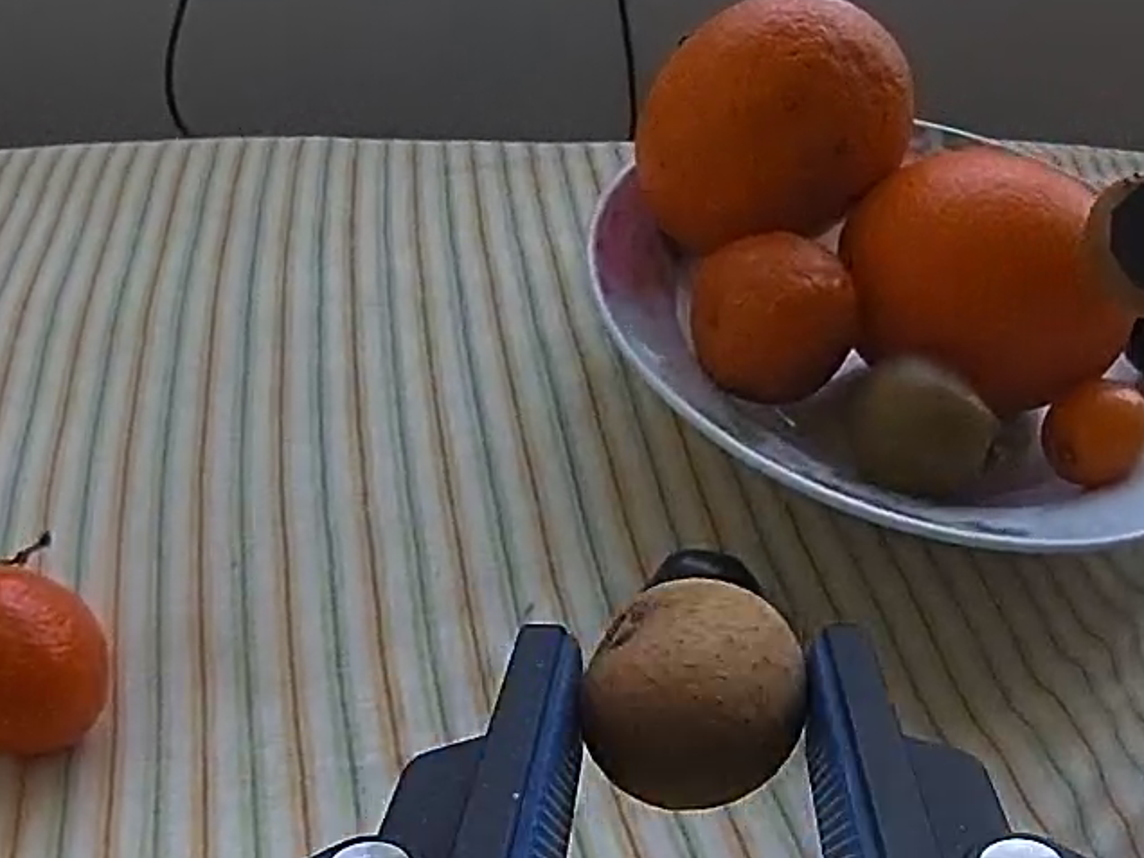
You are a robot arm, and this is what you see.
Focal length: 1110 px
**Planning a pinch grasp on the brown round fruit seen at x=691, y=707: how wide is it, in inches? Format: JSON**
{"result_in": 0.9}

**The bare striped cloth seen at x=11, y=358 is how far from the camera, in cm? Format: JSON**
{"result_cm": 24.6}

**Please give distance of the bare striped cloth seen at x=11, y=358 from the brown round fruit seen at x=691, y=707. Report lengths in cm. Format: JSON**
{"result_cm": 22.7}

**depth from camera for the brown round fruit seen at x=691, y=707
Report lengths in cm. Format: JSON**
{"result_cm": 10.6}

